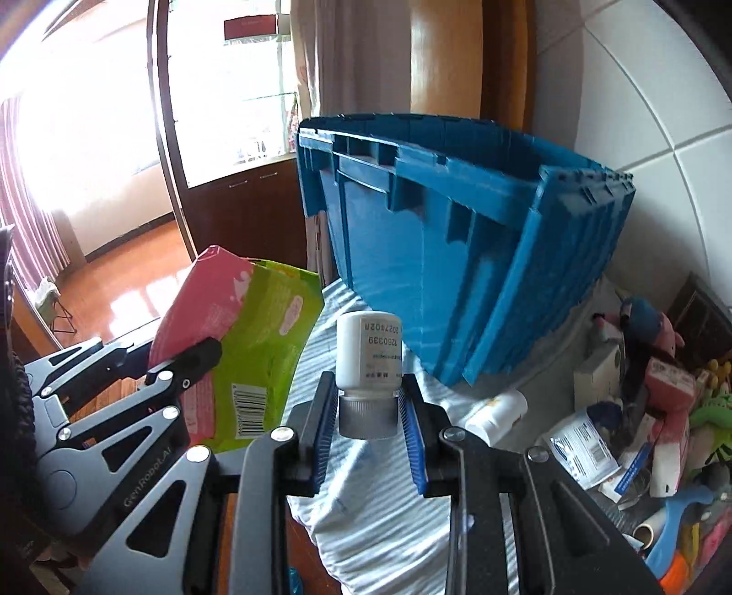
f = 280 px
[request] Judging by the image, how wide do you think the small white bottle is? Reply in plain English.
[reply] Measured across, the small white bottle comes to 2.6 cm.
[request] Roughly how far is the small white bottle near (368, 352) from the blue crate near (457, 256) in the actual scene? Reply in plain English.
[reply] The 3D distance between the small white bottle and the blue crate comes to 14.8 cm.
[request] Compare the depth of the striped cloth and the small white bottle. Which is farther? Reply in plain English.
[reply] As for the striped cloth and the small white bottle, the farther away is the striped cloth.
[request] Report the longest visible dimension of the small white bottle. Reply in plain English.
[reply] End to end, the small white bottle spans about 5.2 cm.
